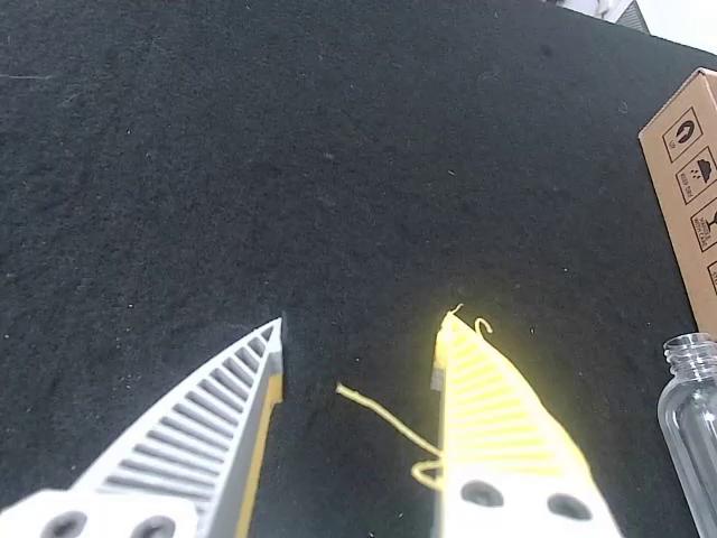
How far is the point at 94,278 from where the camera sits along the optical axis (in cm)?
19.3

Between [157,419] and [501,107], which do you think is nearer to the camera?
[157,419]

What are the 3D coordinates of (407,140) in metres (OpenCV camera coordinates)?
(0.033, -0.064, 0.269)

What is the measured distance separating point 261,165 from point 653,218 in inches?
8.30

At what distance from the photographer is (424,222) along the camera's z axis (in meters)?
0.242

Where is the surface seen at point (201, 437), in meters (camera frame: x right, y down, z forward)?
(-0.025, 0.031, 0.089)

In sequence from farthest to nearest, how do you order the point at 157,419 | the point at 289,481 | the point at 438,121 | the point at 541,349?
the point at 438,121 → the point at 541,349 → the point at 289,481 → the point at 157,419

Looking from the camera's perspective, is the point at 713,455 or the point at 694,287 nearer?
the point at 713,455

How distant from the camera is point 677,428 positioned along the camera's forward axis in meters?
0.205

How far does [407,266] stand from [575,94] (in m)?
0.187

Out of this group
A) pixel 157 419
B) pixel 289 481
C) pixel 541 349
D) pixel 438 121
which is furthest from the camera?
pixel 438 121

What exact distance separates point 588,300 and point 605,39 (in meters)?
0.233

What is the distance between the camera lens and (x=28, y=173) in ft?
0.689

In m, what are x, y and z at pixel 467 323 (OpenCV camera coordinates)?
(0.052, 0.026, 0.215)

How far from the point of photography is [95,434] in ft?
0.547

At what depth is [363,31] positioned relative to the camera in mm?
313

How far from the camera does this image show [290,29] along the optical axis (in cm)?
29.9

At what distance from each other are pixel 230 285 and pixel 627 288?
0.611 ft

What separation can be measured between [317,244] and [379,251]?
28 mm

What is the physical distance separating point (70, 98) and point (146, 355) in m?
0.132

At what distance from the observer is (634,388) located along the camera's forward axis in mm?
216

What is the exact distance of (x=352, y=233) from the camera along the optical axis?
0.754 ft

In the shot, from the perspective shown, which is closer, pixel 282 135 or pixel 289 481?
pixel 289 481
